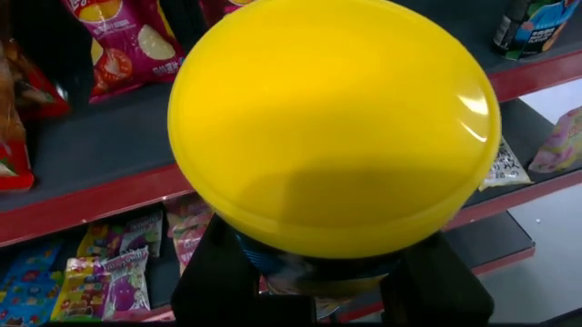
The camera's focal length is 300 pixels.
The range from the camera to the held tube at column 332, row 127 is 57mm.
Measured from the camera, point column 101, row 141 is 374mm away.
Point column 96, row 93 appears at a camera distance of 429mm.
Ranking point column 46, row 268 and point column 509, row 291 by depth, the farther comes out as point column 509, row 291.
Comparing point column 472, row 237 with point column 563, row 176, the nearer to the camera is point column 563, row 176.
Straight-line distance, point column 509, row 291 to the held tube at column 332, row 127: 1313mm.
The scene depth at point column 456, row 243 is 1037mm.
